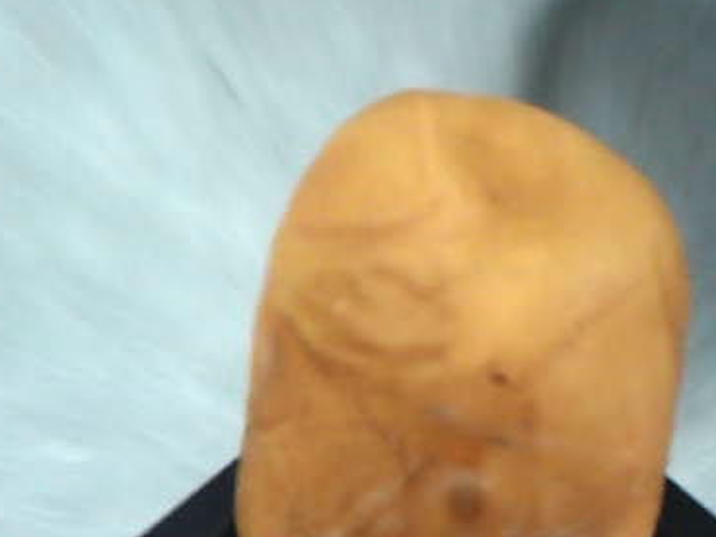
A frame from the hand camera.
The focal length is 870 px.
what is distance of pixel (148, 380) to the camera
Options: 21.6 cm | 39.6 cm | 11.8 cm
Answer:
21.6 cm
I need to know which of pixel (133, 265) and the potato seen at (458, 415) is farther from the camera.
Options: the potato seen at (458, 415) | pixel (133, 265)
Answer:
pixel (133, 265)
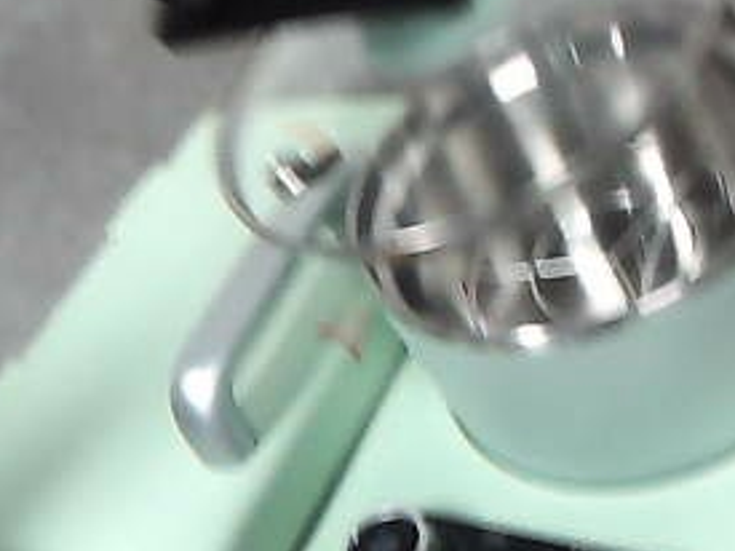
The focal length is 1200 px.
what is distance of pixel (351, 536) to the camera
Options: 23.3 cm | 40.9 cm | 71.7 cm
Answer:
40.9 cm
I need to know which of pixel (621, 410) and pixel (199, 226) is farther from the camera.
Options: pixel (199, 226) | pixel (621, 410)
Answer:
pixel (199, 226)
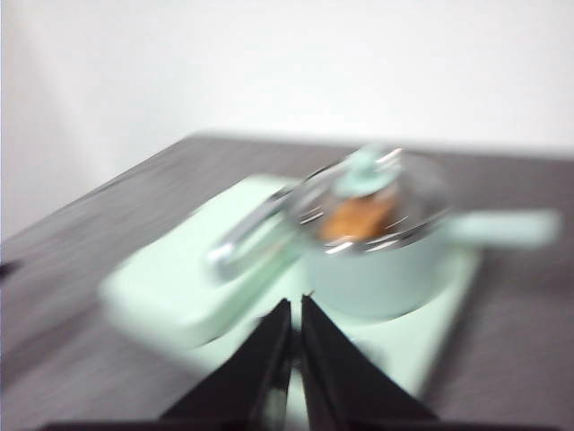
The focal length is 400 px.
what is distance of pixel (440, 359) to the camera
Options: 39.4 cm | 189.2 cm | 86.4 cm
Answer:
39.4 cm
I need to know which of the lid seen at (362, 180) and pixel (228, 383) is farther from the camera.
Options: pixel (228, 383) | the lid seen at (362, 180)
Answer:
the lid seen at (362, 180)
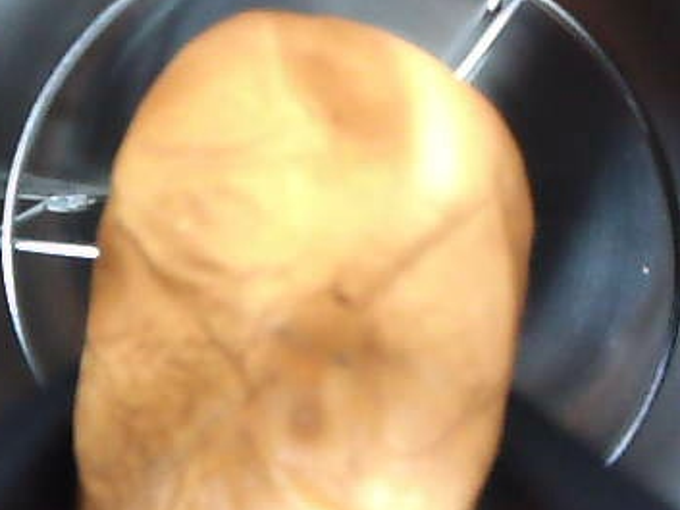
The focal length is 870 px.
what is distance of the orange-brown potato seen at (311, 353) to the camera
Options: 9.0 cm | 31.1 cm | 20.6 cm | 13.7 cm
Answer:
9.0 cm
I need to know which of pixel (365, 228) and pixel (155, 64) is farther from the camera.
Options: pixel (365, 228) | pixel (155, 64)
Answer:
pixel (155, 64)
